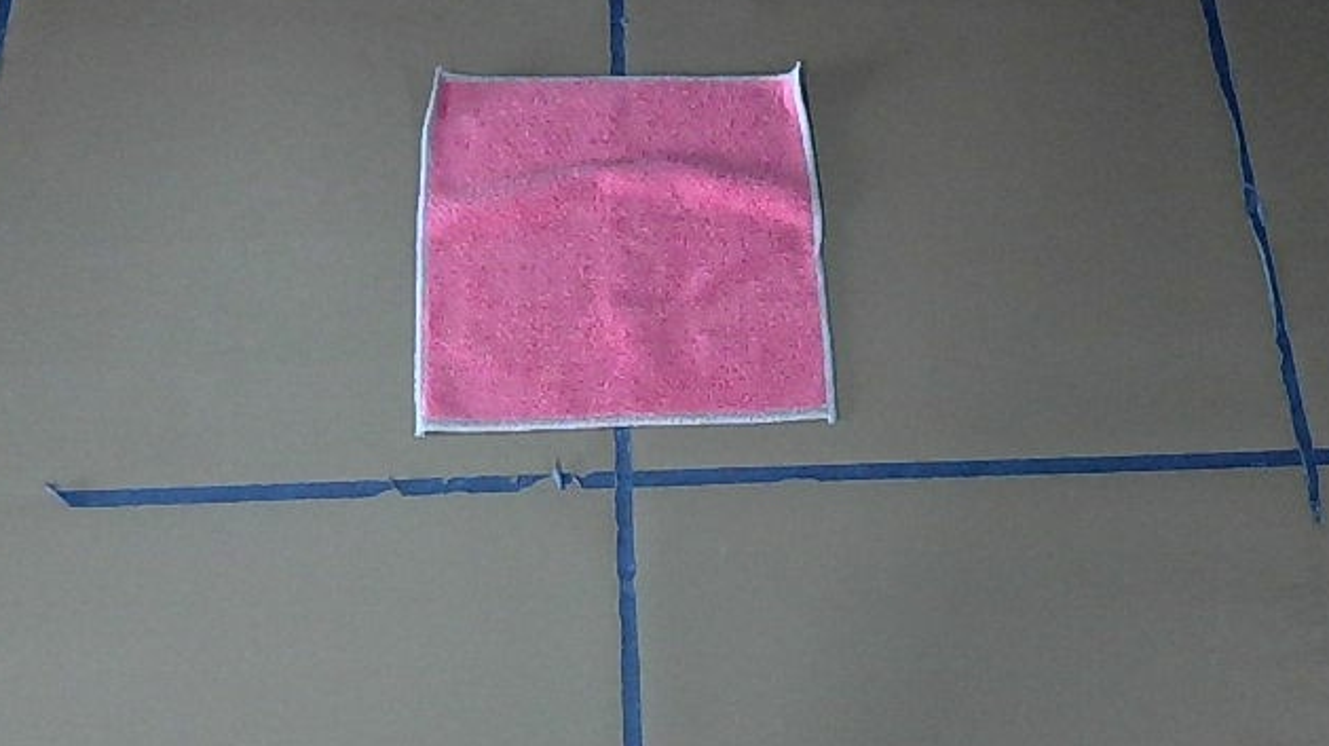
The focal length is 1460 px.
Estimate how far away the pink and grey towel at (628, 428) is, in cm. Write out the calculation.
Edge pixels: (419, 436), (837, 419)
Physical size ≈ 24.3 cm
Size in the image = √((837 - 419)² + (436 - 419)²) = 418 px
Depth = focal length · physical size / size in the image = 1460 · 24.3 / 418 = 84.9 cm
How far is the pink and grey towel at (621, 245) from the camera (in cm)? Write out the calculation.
Edge pixels: (419, 252), (823, 238)
Physical size ≈ 24.5 cm
Size in the image = √((823 - 419)² + (252 - 238)²) = 404 px
Depth = focal length · physical size / size in the image = 1460 · 24.5 / 404 = 88.5 cm
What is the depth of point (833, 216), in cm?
91.0
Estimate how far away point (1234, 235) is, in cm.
91.7
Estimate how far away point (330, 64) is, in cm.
93.7
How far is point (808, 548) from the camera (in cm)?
82.3
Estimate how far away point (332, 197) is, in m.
0.90
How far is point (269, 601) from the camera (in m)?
0.80
